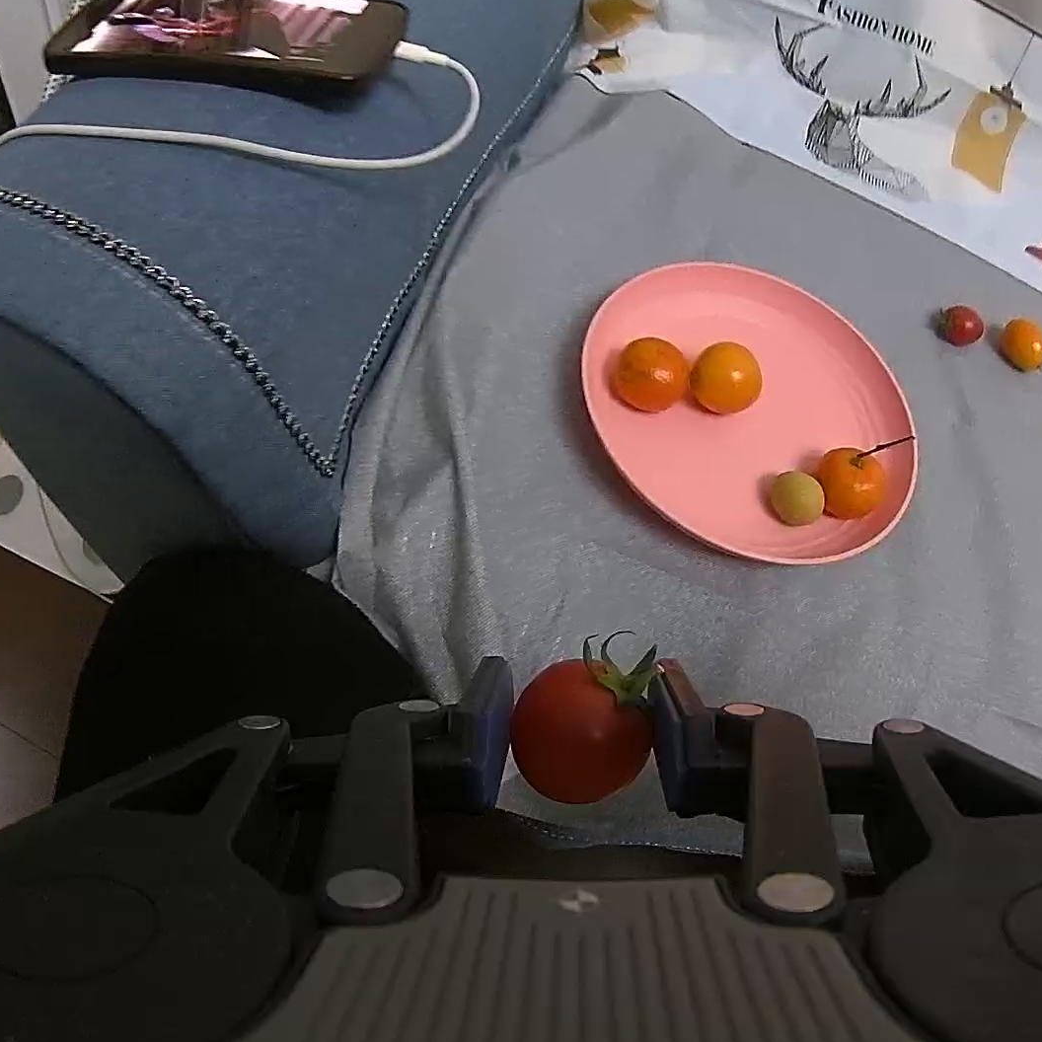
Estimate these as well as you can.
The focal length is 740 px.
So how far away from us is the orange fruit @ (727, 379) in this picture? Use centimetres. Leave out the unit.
37.8

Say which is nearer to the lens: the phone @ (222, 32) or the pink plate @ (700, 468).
phone

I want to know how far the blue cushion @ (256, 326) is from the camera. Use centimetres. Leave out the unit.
23.0

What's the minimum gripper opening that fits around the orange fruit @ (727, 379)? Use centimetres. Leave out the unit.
3.8

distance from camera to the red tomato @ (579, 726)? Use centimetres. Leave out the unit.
13.6

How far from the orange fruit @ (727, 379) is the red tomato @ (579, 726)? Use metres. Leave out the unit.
0.275

